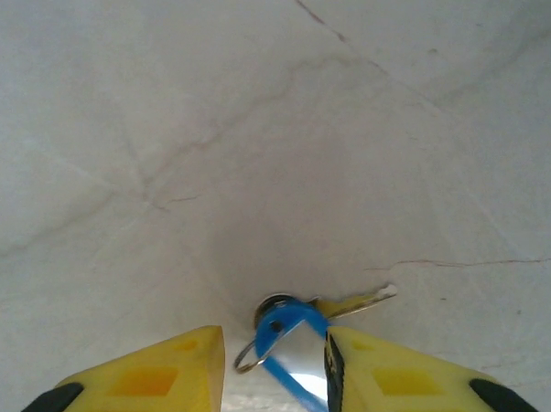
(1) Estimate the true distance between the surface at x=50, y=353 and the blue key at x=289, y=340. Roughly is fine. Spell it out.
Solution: Seventy-four millimetres.
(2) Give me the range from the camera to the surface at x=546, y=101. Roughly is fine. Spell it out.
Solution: Ninety-six millimetres.
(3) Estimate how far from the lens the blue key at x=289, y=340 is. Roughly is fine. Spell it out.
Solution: One hundred five millimetres.
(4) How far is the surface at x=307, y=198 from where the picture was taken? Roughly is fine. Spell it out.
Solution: One hundred one millimetres.
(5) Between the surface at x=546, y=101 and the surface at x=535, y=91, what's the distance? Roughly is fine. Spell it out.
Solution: Four millimetres.
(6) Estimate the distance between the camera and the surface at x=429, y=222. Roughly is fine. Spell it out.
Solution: One hundred millimetres.
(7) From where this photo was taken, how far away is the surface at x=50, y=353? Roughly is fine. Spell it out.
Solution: One hundred eight millimetres.
